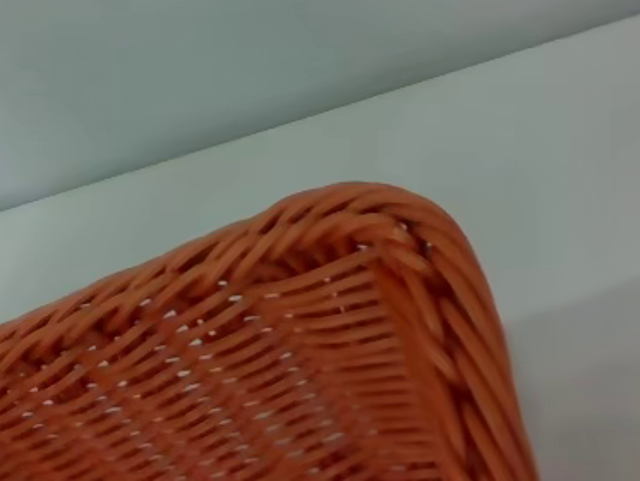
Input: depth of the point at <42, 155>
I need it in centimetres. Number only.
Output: 61.0
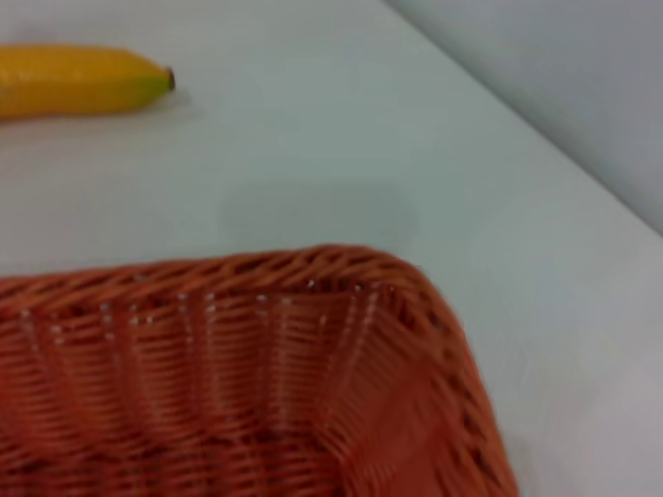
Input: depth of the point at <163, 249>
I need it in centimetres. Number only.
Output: 33.6
